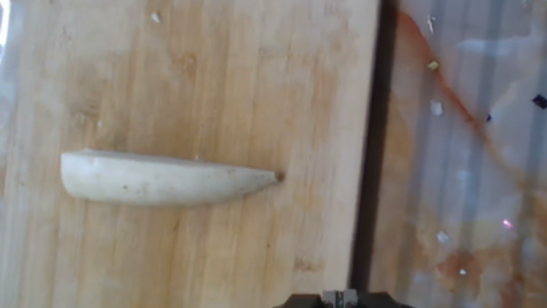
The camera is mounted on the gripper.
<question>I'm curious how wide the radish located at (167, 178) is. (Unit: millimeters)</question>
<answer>approximately 30mm</answer>
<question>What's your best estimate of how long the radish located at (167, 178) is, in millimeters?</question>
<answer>approximately 121mm</answer>
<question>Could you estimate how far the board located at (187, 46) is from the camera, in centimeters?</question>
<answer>approximately 40.8cm</answer>
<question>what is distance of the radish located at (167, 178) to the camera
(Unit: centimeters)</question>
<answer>approximately 38.1cm</answer>
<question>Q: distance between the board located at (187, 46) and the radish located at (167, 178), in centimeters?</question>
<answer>approximately 9.2cm</answer>
